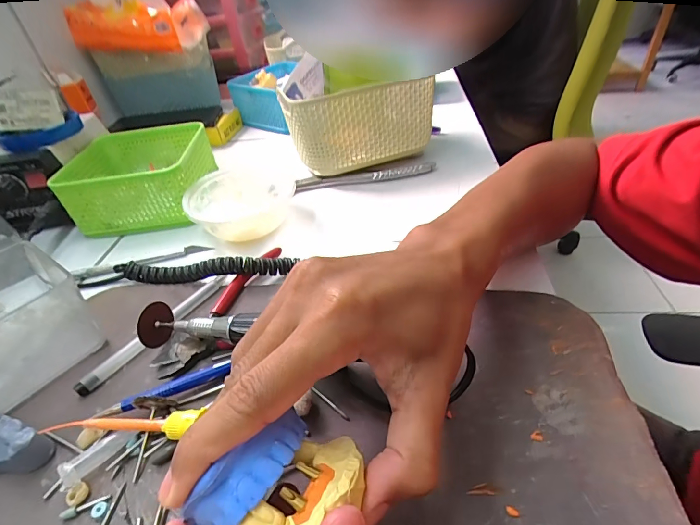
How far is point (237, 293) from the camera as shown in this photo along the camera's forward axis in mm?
304

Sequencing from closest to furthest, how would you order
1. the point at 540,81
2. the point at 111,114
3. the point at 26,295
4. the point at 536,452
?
the point at 536,452 < the point at 26,295 < the point at 111,114 < the point at 540,81

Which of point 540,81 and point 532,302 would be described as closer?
point 532,302

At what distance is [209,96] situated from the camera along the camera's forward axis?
0.624 meters

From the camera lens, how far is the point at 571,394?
0.216m

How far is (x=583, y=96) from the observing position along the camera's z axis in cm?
92.1

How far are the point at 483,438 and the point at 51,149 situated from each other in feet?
1.508

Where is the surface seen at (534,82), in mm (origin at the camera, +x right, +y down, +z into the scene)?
(468, -456, 967)

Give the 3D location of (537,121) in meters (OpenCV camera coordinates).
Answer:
(0.526, -0.394, 1.069)

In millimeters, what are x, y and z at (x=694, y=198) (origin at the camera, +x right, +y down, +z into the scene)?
(224, -42, 248)

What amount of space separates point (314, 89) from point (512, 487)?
40.5 centimetres

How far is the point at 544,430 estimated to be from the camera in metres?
0.202

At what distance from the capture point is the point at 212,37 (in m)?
0.753

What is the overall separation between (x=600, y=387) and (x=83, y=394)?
316mm

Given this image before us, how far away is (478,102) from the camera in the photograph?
0.915 metres

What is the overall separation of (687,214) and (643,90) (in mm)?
2619

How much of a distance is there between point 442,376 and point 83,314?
241 millimetres

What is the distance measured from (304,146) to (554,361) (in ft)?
1.000

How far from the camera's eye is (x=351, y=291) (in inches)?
5.58

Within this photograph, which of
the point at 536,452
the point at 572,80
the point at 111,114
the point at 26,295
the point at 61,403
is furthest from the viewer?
the point at 572,80

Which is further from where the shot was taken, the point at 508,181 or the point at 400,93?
the point at 400,93

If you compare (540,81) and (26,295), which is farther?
(540,81)

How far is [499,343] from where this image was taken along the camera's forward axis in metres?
0.248
